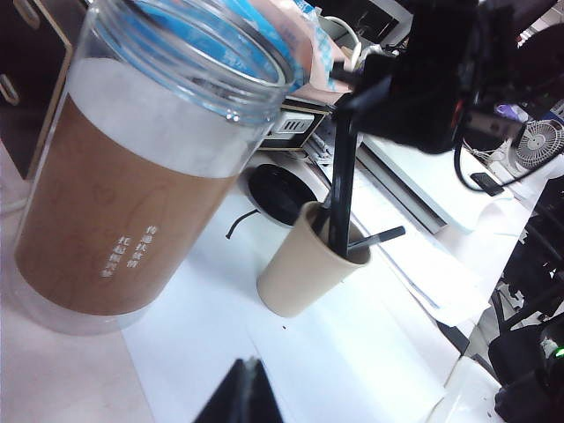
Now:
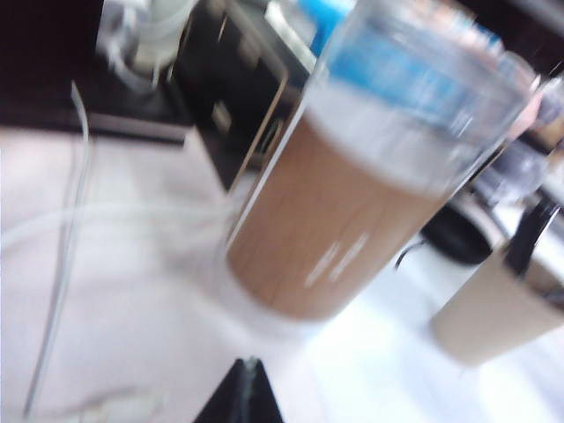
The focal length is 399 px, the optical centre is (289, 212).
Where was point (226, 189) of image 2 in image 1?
[23, 177]
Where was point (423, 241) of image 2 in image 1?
[254, 210]
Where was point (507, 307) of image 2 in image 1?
[312, 264]
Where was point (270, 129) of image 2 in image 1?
hidden
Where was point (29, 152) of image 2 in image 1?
out of view
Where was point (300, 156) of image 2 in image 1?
[68, 148]
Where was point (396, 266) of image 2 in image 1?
[227, 236]
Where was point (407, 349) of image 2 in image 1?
[234, 314]
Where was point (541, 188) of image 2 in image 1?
[365, 147]
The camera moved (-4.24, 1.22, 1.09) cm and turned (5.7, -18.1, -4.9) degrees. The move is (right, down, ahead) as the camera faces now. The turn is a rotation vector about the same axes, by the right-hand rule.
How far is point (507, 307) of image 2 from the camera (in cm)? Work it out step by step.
Same point in image 1: (312, 264)
Lens distortion: small
Corrected for the turn = (312, 264) rotated by (-5.7, 18.1, 4.9) degrees = (440, 318)
Shift in x = 440 - 507 = -67 px
Pixels from centre = 440 - 289 = 151 px
Depth = (focal length * move right - pixels from centre * move ahead) / shift = (399 * (-4.24) - 151 * 1.09) / (-67) = (-1691.76 - 164.59) / (-67) = -1856.35 / (-67) = 27.7 cm
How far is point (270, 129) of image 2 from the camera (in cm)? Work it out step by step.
Same point in image 1: hidden, so can't triangulate
Estimated depth: about 31.9 cm
